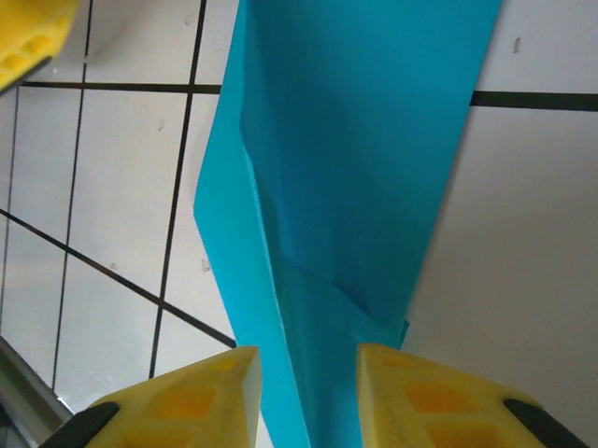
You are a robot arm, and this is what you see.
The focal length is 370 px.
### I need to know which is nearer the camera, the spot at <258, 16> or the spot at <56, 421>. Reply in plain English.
Between the spot at <258, 16> and the spot at <56, 421>, the one that comes first in depth is the spot at <258, 16>.

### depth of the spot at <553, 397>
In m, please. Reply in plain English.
In this image, the depth of the spot at <553, 397> is roughly 0.089 m.

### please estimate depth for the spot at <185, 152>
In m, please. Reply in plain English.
The camera sees the spot at <185, 152> at a depth of 0.165 m.

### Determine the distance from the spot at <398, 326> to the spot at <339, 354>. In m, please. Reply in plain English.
Measured point to point, the spot at <398, 326> and the spot at <339, 354> are 0.022 m apart.

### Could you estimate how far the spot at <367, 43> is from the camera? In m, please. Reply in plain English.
The spot at <367, 43> lies at roughly 0.114 m from the camera.

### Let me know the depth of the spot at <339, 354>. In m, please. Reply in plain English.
By my estimate, the spot at <339, 354> is 0.118 m from the camera.

